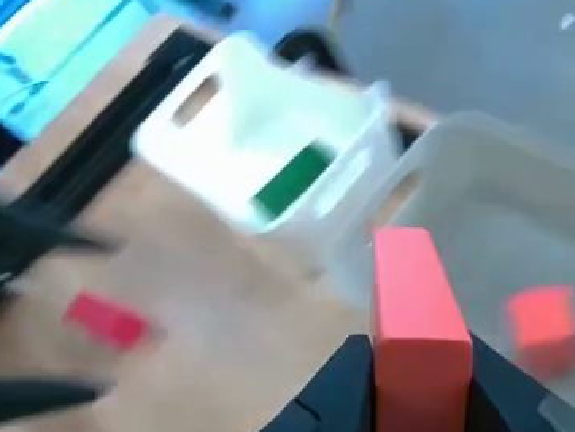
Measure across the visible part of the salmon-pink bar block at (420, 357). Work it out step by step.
Actual size ≈ 1.6 cm
Opposite edges: (374, 357), (472, 357)
Size in pixels = 472 - 374 = 98 px
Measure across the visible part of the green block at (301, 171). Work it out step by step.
Actual size ≈ 7.5 cm
Opposite edges: (262, 209), (324, 150)
Size in pixels = √((324 - 262)² + (209 - 150)²) = 86 px
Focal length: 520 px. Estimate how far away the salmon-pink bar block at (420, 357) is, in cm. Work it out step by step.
Depth = focal length × actual size / size in pixels = 520 × 1.6 / 98 = 8.5 cm
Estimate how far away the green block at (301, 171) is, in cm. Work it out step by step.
Depth = focal length × actual size / size in pixels = 520 × 7.5 / 86 = 45.3 cm
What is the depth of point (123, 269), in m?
0.491
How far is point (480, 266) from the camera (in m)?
0.366
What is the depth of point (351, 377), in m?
0.083
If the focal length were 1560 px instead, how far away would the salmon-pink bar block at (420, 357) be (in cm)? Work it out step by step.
Depth = focal length × actual size / size in pixels = 1560 × 1.6 / 98 = 25.5 cm
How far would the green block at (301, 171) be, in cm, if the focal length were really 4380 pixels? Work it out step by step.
Depth = focal length × actual size / size in pixels = 4380 × 7.5 / 86 = 382.0 cm
